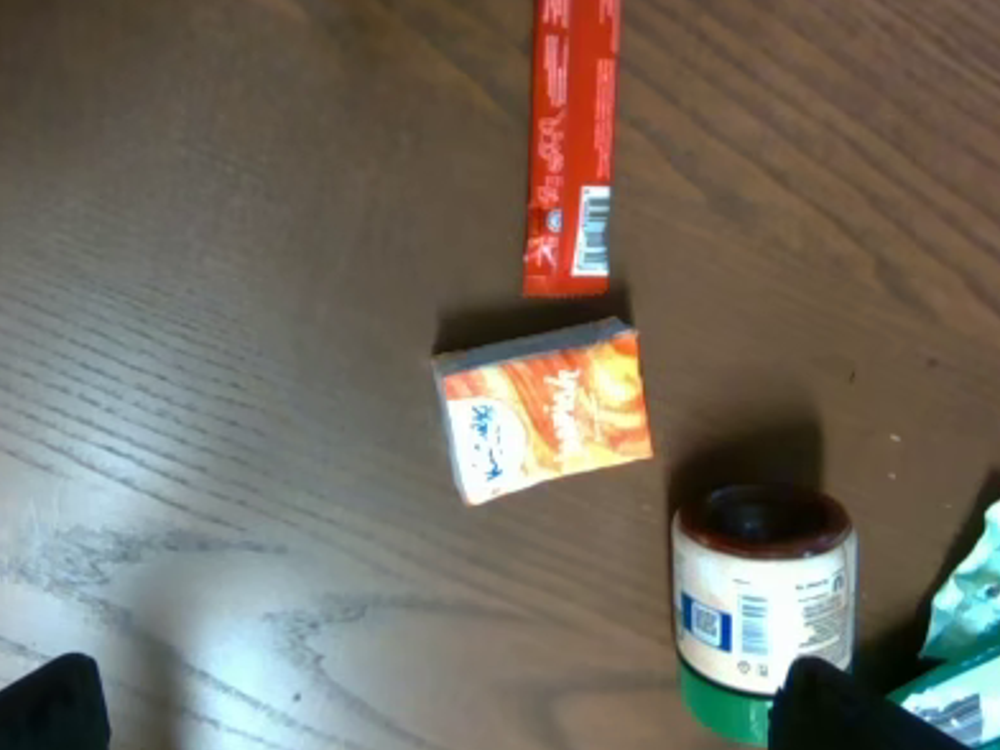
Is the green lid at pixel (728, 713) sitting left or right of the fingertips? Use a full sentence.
To line up with the green lid at pixel (728, 713), the gripper must shift right.
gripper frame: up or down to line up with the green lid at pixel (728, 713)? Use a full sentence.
To aim directly at the green lid at pixel (728, 713), the end effector must shift, in its own frame, down.
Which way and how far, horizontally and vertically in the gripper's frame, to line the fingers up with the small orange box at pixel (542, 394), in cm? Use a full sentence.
To line the gripper up with the small orange box at pixel (542, 394) in its own frame, it should move 3.9 centimeters right and 5.1 centimeters down.
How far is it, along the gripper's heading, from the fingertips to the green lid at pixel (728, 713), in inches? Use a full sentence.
To be level with the green lid at pixel (728, 713), the gripper must still advance 6.5 inches.
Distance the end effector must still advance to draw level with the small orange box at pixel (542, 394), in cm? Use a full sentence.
The axial distance from the jaws to the small orange box at pixel (542, 394) is 19.5 centimeters.
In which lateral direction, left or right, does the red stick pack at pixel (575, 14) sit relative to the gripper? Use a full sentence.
Relative to the end effector, the red stick pack at pixel (575, 14) falls on the right.
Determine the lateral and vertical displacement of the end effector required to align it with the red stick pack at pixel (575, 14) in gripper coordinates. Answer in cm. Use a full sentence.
Aligning the claw with the red stick pack at pixel (575, 14) in the gripper's own frame takes 4.9 centimeters right and 7.0 centimeters up.
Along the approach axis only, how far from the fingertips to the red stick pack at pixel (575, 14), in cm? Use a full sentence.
Counting only the direction the gripper points, the red stick pack at pixel (575, 14) is ahead of the jaw tips by 24.1 centimeters.
